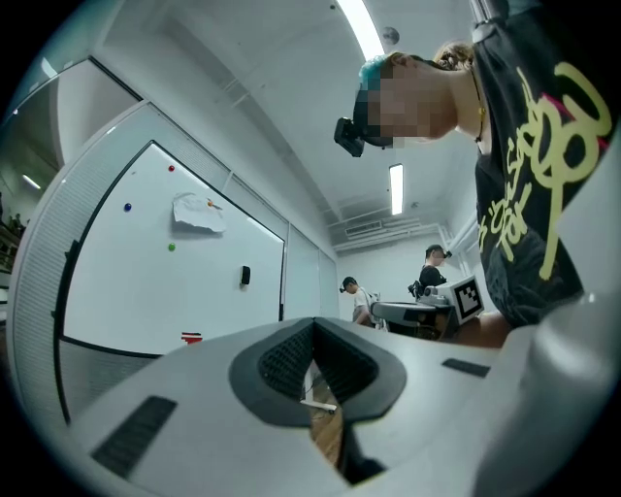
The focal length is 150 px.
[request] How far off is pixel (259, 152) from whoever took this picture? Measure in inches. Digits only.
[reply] 75.4
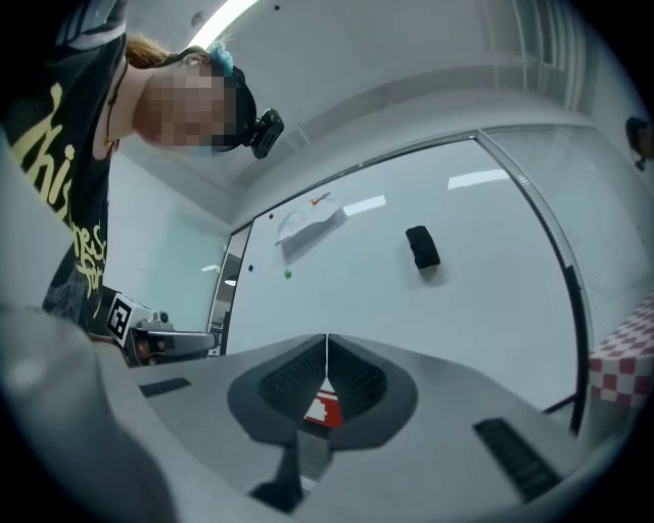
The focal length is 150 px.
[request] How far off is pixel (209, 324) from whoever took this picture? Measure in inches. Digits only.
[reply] 60.9
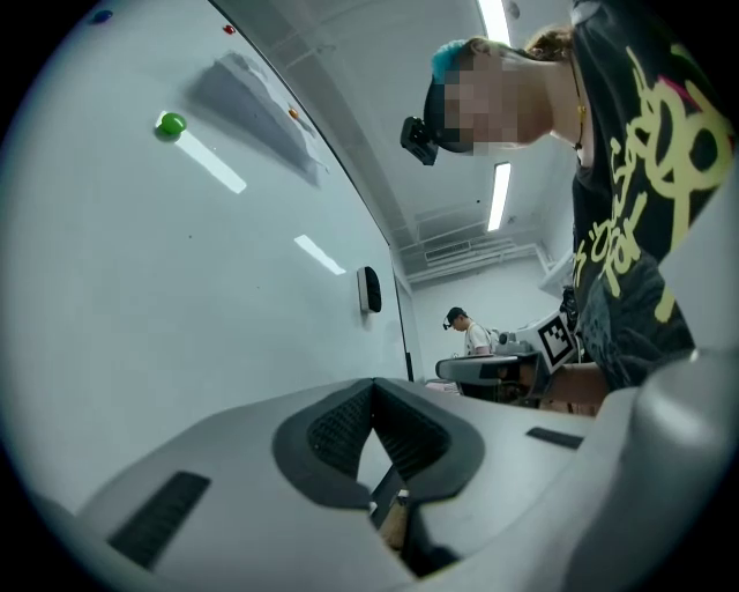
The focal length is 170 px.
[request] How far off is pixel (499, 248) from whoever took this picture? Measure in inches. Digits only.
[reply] 126.1
